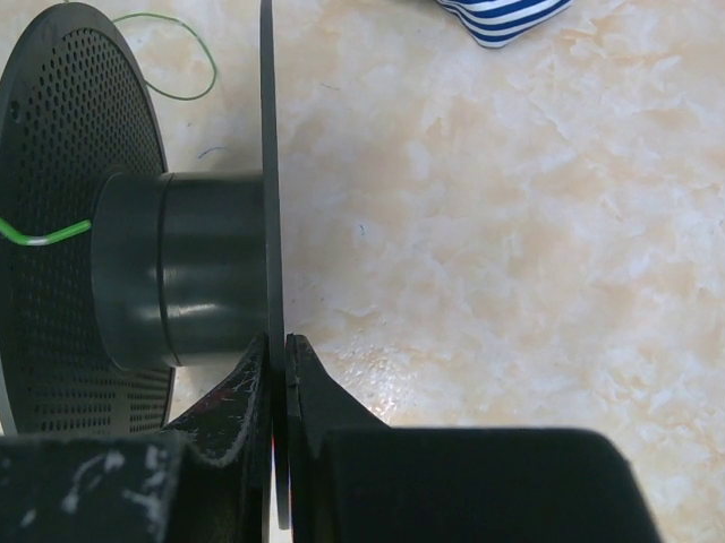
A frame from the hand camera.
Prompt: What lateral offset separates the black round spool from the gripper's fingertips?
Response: About 4.3 centimeters to the left.

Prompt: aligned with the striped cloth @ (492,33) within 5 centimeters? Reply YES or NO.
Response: NO

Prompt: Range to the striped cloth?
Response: The striped cloth sits about 29.9 centimeters away.

